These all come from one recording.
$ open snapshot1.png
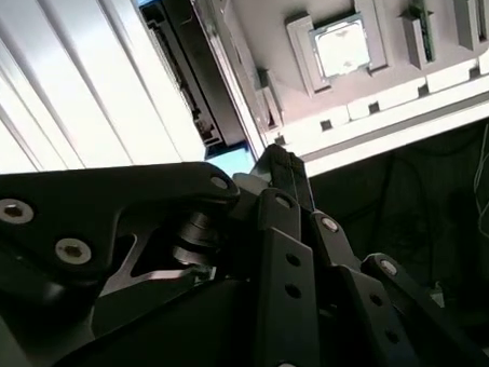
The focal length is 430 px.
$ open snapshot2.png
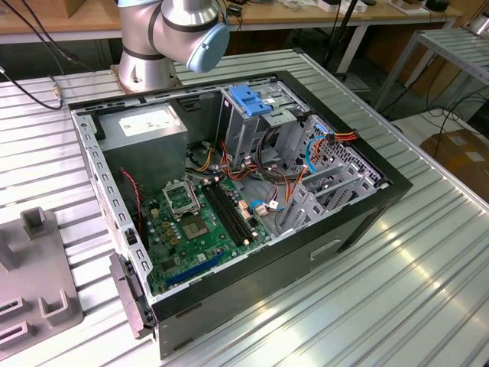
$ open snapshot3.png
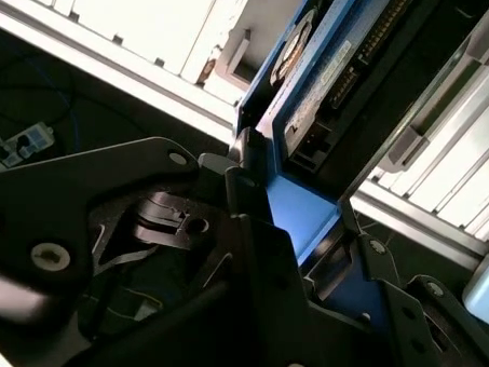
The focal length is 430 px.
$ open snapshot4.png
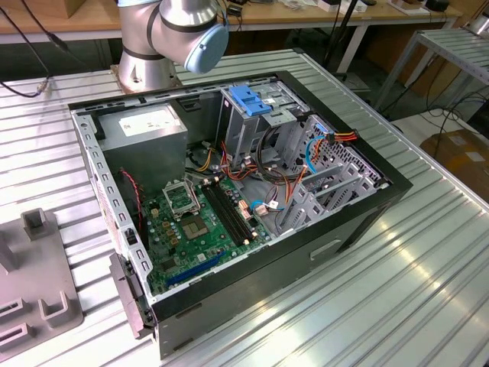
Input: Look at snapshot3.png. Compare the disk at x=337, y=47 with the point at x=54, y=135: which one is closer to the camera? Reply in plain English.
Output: Comparing how far the disk at x=337, y=47 and the point at x=54, y=135 are from the camera, the nearer is the disk at x=337, y=47.
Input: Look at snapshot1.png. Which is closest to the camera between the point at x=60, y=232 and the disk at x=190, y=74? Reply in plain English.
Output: The nearer to the camera, of the point at x=60, y=232 and the disk at x=190, y=74, is the point at x=60, y=232.
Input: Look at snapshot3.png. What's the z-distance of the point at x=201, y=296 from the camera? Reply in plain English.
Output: Measured from the camera, the point at x=201, y=296 is 8.2 cm away.
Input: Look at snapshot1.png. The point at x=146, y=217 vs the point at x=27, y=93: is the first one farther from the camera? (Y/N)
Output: N.
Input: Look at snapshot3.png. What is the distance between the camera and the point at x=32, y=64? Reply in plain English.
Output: Judging by eye, the point at x=32, y=64 is 121.2 cm from the camera.
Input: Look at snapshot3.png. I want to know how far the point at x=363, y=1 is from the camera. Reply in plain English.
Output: The depth at the point at x=363, y=1 is 13.4 cm.
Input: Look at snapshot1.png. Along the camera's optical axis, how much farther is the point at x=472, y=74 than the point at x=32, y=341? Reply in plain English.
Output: The depth of the point at x=472, y=74 minus the depth of the point at x=32, y=341 comes out to 26.5 cm.
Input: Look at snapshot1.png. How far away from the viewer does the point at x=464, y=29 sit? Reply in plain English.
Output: Along the camera's viewing axis, the point at x=464, y=29 is 29.2 cm out.
